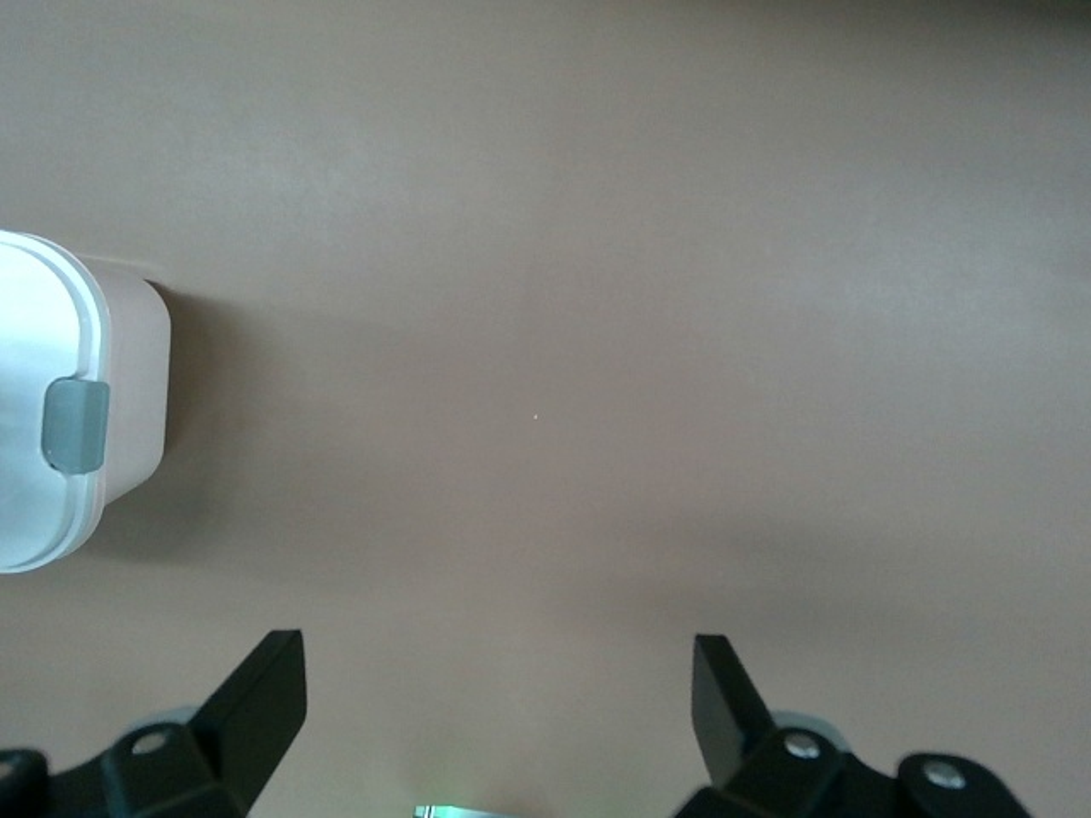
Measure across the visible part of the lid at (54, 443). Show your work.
Real span ≈ 22.1 cm
Edges: (54, 246), (54, 558)
Span in the image = 558 - 246 = 312 px
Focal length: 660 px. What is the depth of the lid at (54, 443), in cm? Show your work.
Distance = focal length * real span / span in the image = 660 * 22.1 / 312 = 46.8 cm
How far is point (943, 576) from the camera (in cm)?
64.9
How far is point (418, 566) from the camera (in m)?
0.631
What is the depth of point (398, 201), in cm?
58.2
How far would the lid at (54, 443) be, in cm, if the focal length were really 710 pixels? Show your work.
Distance = focal length * real span / span in the image = 710 * 22.1 / 312 = 50.3 cm
